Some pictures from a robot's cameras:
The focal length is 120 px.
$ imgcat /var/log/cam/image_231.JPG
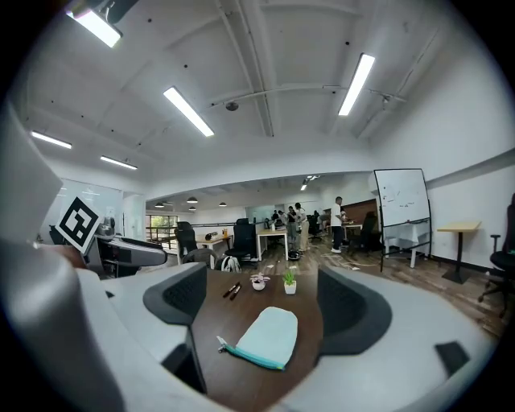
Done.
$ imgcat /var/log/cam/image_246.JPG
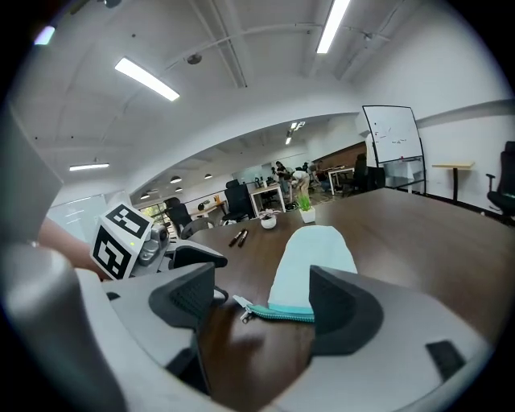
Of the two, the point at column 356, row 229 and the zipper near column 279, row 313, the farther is the point at column 356, row 229.
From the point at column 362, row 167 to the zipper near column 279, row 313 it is 3.51 m.
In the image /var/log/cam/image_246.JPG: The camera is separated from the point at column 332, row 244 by 0.21 m.
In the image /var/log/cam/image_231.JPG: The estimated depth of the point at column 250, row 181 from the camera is 3.20 m.
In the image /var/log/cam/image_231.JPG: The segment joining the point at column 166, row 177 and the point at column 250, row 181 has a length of 3.27 m.
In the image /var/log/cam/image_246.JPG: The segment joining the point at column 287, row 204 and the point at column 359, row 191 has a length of 2.03 m.
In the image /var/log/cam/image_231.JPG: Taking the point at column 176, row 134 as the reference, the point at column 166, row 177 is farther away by 1.01 m.
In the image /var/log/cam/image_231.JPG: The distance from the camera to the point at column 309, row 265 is 2.43 m.
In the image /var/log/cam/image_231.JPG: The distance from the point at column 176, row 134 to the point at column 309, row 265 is 4.82 m.
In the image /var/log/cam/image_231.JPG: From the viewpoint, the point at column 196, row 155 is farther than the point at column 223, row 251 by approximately 0.78 m.
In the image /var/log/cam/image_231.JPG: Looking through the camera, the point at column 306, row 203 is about 5.48 m away.
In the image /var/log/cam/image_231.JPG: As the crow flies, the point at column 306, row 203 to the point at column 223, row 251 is 4.28 m.
